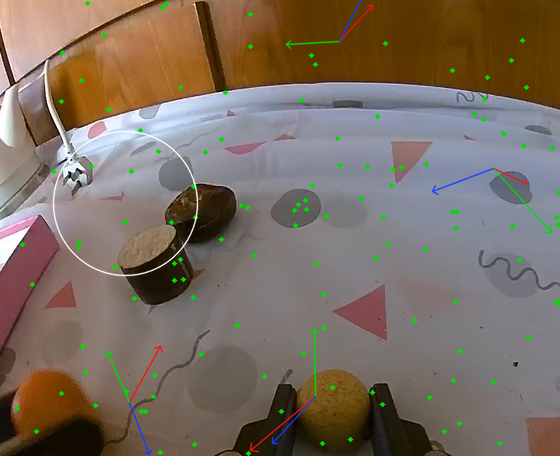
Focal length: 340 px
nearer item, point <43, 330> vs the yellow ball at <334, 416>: yellow ball at <334, 416>
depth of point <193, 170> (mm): 244
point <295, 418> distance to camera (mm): 103
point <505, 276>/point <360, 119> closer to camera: point <505, 276>
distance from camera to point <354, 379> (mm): 103
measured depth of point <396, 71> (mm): 318
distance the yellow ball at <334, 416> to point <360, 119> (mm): 258
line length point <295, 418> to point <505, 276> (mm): 122
